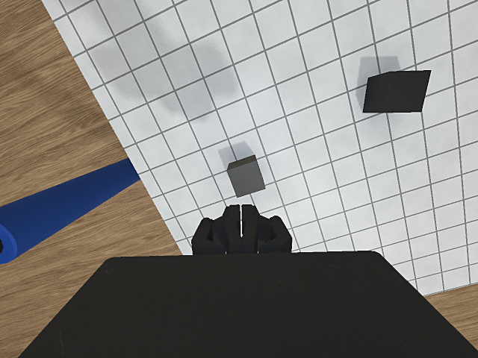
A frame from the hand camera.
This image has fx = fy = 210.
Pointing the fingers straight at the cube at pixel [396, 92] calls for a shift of seventeen centimetres to the right and ten centimetres up.
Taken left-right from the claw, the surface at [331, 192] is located fourteen centimetres to the right.
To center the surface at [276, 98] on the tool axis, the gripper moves five centimetres to the right and ten centimetres up.
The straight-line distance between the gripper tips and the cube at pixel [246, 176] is eleven centimetres.
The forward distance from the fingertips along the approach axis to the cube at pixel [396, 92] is ten centimetres.
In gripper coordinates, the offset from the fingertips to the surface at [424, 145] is twenty-six centimetres to the right, three centimetres up and fourteen centimetres forward.
